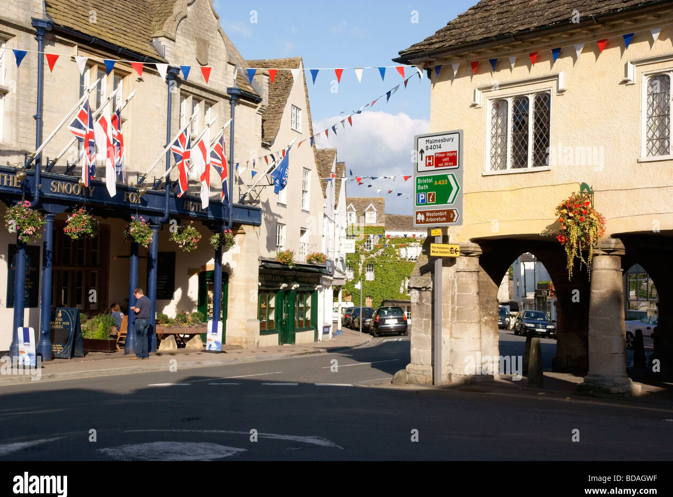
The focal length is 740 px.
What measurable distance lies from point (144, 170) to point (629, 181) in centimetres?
1362

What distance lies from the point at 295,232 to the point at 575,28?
66.7 ft

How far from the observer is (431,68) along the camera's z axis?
16.3m

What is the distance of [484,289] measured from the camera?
16378 mm

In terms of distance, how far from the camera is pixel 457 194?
586 inches

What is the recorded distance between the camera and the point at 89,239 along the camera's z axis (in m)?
22.9

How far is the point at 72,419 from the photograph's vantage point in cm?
948

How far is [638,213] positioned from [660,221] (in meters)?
0.42

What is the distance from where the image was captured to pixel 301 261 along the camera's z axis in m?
33.6

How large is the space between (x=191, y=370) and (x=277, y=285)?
36.8 feet

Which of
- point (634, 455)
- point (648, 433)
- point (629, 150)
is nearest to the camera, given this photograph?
point (634, 455)

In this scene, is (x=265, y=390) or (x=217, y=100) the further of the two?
(x=217, y=100)

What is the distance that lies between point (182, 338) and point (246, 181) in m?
6.06

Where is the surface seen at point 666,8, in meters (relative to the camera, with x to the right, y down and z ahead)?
(5.68, -4.14, 12.79)

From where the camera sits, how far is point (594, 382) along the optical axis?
13.5 metres

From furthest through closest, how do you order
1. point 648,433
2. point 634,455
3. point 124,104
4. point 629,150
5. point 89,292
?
point 89,292 > point 124,104 > point 629,150 > point 648,433 > point 634,455

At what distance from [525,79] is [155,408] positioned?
374 inches

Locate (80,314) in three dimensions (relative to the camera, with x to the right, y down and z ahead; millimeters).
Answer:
(-7175, 1841, 20711)

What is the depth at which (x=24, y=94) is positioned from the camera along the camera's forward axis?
707 inches

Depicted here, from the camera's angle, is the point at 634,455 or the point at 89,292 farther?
the point at 89,292

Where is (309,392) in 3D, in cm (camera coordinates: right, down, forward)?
(-51, 269, 1388)

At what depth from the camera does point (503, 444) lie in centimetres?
856
